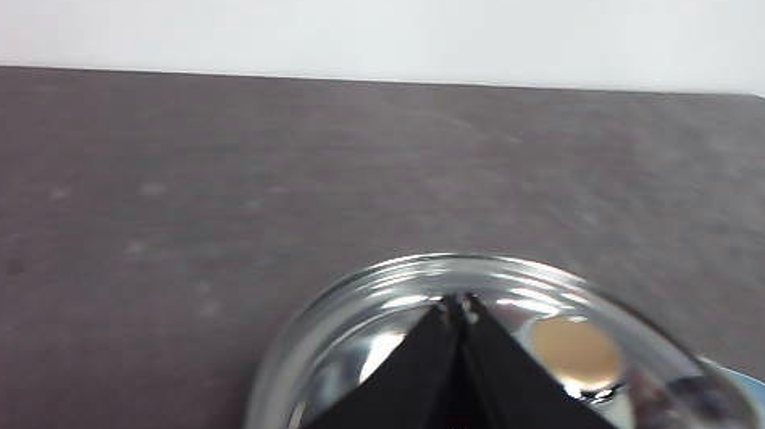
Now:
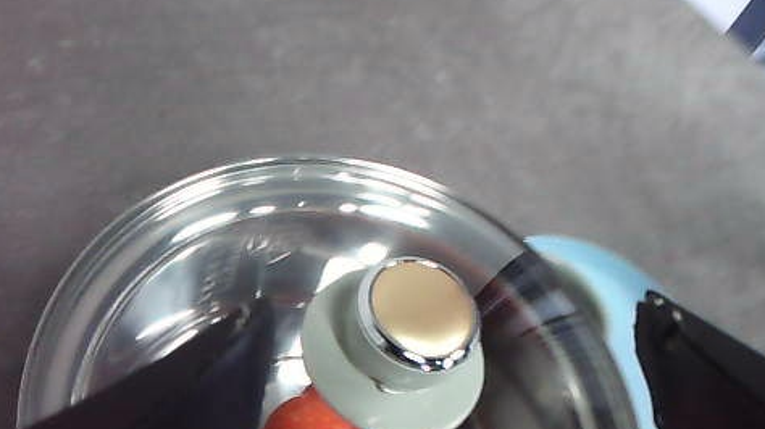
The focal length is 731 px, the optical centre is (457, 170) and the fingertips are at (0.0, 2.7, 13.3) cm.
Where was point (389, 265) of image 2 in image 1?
[545, 317]
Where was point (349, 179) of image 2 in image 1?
[508, 276]
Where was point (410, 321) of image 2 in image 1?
[567, 365]
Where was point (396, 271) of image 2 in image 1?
[550, 322]
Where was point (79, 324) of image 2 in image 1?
[297, 362]
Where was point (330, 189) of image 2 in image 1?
[493, 284]
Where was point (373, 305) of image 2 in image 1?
[535, 348]
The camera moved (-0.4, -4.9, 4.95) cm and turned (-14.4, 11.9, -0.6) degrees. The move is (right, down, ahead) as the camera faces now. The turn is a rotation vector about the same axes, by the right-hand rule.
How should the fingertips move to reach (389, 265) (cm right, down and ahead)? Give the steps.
In image 1: (545, 317)
Lens distortion: small
Without the rotation = (545, 317) rotated by (14.4, -11.9, 0.6) degrees = (391, 131)
Disparity in y = 131 − 265 = -134 px
Pixels from centre = 131 − 170 = -39 px
Depth = (focal length × move down − pixels from centre × move ahead) ÷ disparity = (731 × (-4.9) − (-39) × 4.95) ÷ (-134) = (-3581.9 − (-193.05)) ÷ (-134) = -3388.85 ÷ (-134) = 25.3 cm
Right of the camera = (x − centre x) × depth ÷ focal length = (389 − 457) × 25.3 ÷ 731 = -2.4 cm
Down from the camera = (y − centre y) × depth ÷ focal length = (265 − 170) × 25.3 ÷ 731 = 3.3 cm
From the fingertips = (right, down, depth) − fingertips = (-2.4, 3.3, 25.3) − (0.0, 2.7, 13.3) = (-2.4, 0.6, 12.0) cm
If I closed now, would that point be between the fingertips? no
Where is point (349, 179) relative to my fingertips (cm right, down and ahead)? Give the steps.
In image 1: (508, 276)
Lens distortion: small
Without the rotation = (508, 276) rotated by (14.4, -11.9, 0.6) degrees = (355, 90)
Disparity in y = 90 − 179 = -89 px
Pixels from centre = 90 − 170 = -80 px
Depth = (focal length × move down − pixels from centre × move ahead) ÷ disparity = (731 × (-4.9) − (-80) × 4.95) ÷ (-89) = (-3581.9 − (-396)) ÷ (-89) = -3185.9 ÷ (-89) = 35.8 cm
Right of the camera = (x − centre x) × depth ÷ focal length = (349 − 457) × 35.8 ÷ 731 = -5.3 cm
Down from the camera = (y − centre y) × depth ÷ focal length = (179 − 170) × 35.8 ÷ 731 = 0.4 cm
From the fingertips = (right, down, depth) − fingertips = (-5.3, 0.4, 35.8) − (0.0, 2.7, 13.3) = (-5.3, -2.3, 22.5) cm
If I closed now, would that point be between the fingertips? no
